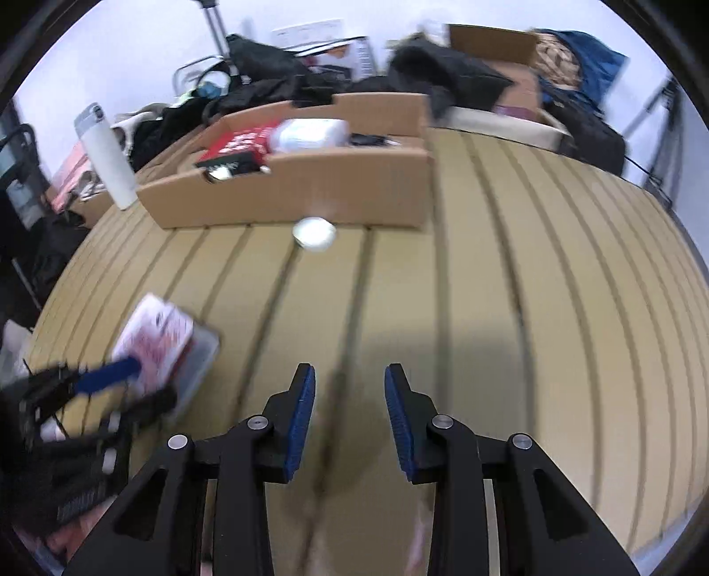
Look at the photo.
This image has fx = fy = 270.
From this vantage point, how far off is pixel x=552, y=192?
23.9 cm
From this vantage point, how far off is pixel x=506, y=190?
24.4 cm
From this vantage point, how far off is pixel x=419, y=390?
14.5 cm
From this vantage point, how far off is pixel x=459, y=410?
13.5 cm
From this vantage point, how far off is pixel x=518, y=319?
16.1 cm
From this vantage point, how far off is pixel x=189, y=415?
14.7 cm
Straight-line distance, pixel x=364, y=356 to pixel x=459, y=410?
6.5 cm
